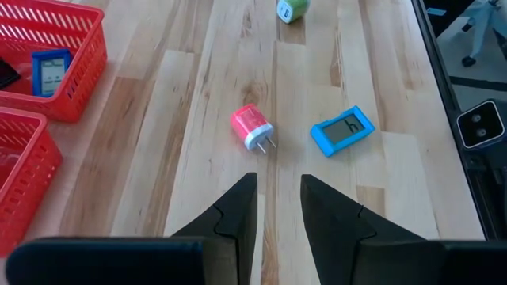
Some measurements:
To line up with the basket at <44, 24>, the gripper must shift left.
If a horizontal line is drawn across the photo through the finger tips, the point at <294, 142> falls above it.
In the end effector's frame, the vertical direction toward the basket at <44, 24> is up.
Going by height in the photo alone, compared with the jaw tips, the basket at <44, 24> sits higher.
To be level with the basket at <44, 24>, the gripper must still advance 19.6 centimetres.
